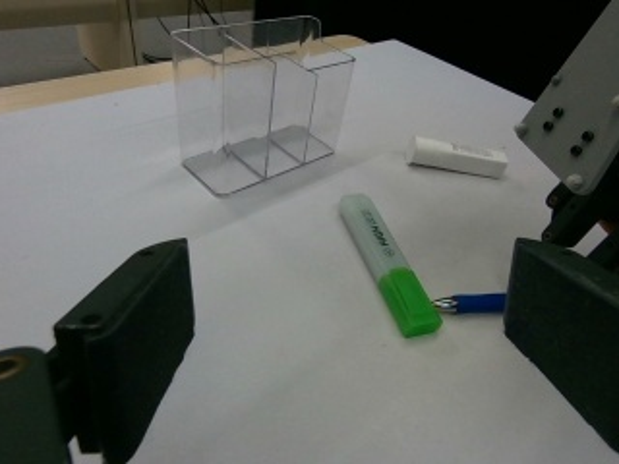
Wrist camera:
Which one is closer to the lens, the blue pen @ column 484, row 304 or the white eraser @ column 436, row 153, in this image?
Pretty sure it's the blue pen.

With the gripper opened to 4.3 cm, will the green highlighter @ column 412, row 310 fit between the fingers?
Yes

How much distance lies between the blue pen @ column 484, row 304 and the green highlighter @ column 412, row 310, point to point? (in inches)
approx 2.1 in

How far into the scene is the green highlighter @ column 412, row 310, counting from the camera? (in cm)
The green highlighter @ column 412, row 310 sits about 24.6 cm away.

